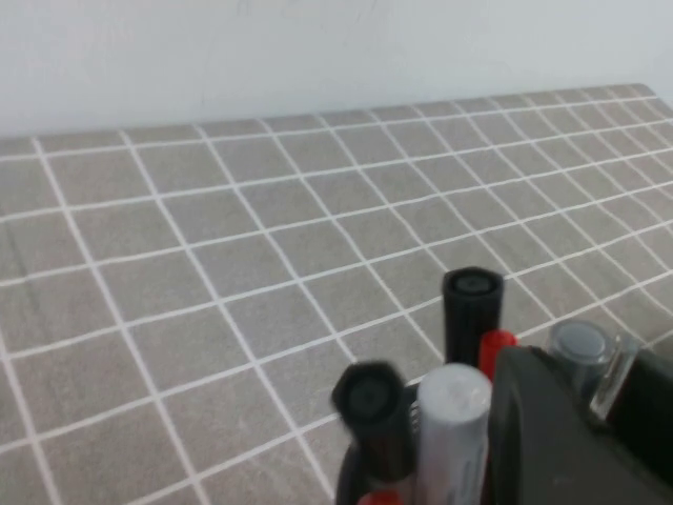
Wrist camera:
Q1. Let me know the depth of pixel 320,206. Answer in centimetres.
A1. Somewhere near 39.1 cm.

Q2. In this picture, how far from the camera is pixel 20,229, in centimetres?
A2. Pixel 20,229 sits about 30.8 cm away.

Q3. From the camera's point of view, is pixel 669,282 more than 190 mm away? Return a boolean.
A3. True

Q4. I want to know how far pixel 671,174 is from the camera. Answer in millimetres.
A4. Approximately 585 mm.

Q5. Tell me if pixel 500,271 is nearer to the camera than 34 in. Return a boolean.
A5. True

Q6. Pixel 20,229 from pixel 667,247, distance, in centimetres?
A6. Best guess: 44.4 cm.

